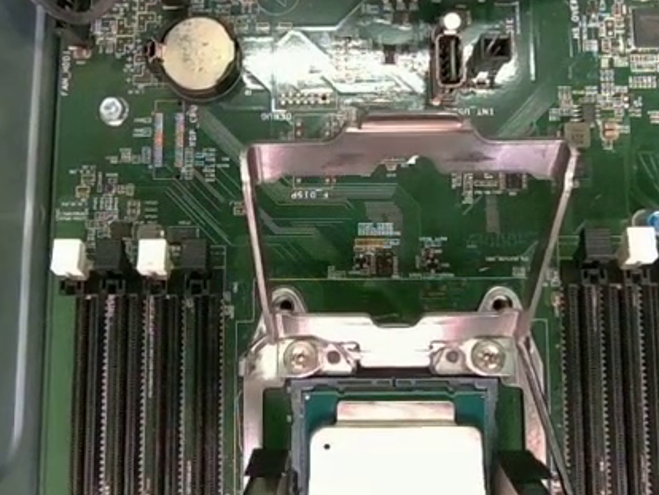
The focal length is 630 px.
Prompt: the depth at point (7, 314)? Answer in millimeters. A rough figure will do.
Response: 155

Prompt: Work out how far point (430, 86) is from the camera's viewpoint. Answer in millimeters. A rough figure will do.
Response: 163

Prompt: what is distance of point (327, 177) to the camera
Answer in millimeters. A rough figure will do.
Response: 167

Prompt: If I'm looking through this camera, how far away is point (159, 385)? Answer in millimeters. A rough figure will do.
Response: 162

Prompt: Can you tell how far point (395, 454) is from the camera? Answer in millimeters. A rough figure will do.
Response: 152

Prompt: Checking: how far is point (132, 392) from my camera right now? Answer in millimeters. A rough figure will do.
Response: 162

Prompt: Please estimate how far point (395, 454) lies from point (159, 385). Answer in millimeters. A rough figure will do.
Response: 61

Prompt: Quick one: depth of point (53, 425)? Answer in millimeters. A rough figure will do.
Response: 164

